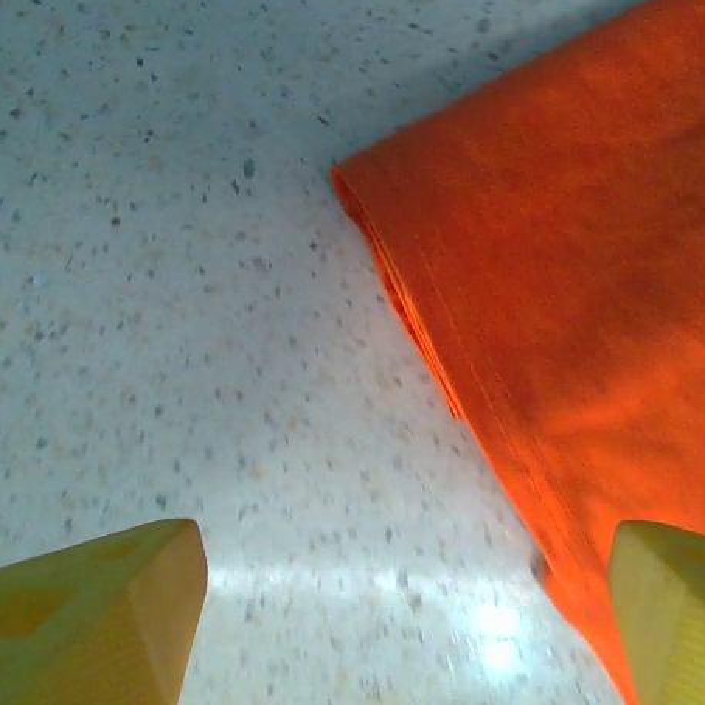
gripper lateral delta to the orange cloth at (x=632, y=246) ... 6.9 centimeters to the right.
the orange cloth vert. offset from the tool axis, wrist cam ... 1.2 centimeters up.
